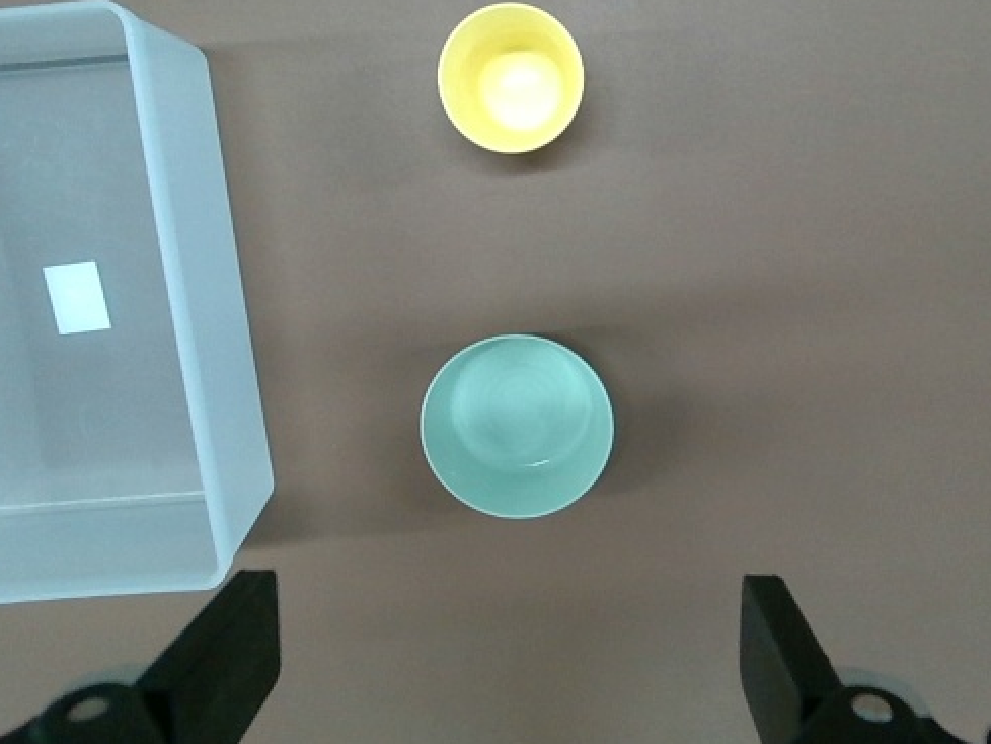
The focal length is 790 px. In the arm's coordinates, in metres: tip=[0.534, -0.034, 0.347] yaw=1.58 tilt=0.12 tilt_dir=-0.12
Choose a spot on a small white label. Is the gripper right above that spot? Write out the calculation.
Small white label: at (78, 301)
Spot straight below the gripper: (555, 276)
Error right in the picture ≈ -0.301 m
Error up in the picture ≈ -0.006 m
Picture right, in the arm's axes = (cos(yaw), sin(yaw)) = (cos(1.58), sin(1.58)) = (-0.009, 1.000)
Picture up, in the arm's axes = (-sin(yaw), cos(yaw)) = (-1.000, -0.009)
Move = error right × picture right + error up × picture up = -0.301 × (-0.009, 1.000) + (-0.006) × (-1.000, -0.009) = (0.009, -0.301) m
Target = tip + move = (0.534, -0.034) + (0.009, -0.301) = (0.543, -0.335) m
Length of the move = √(0.009² + (-0.301)²) = 0.301 m
Lined up (within 0.02 m)? 0.301 ≥ 0.02, so no
